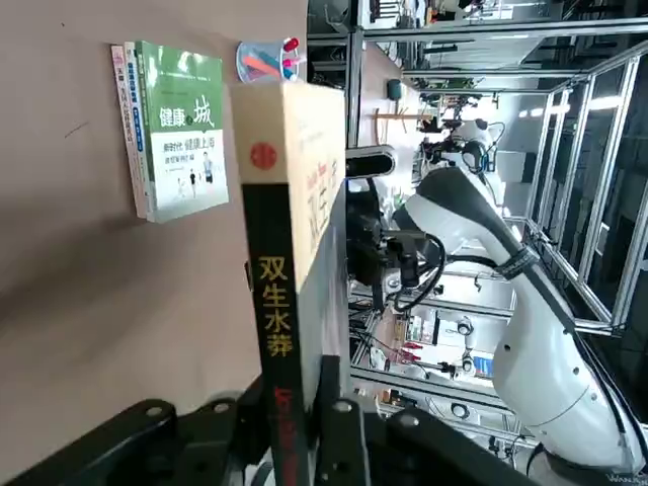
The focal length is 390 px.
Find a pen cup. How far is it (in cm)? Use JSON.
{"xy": [259, 60], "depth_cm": 78.3}
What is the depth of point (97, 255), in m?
0.52
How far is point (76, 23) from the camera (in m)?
0.45
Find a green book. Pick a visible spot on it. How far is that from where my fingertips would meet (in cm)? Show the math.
Where the fingertips would meet: pixel (305, 376), depth ≈ 15.6 cm
Green book: pixel (180, 81), depth ≈ 56.4 cm
Forward = object depth - fingertip depth = 56.4 - 15.6 = 40.8 cm
Right of the fingertips ≈ -20.1 cm
Down from the fingertips ≈ -29.2 cm
Straight-line distance = √(forward² + right² + down²) = √(40.8² + (-20.1)² + (-29.2)²) = 54.0 cm
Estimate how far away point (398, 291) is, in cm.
39.0
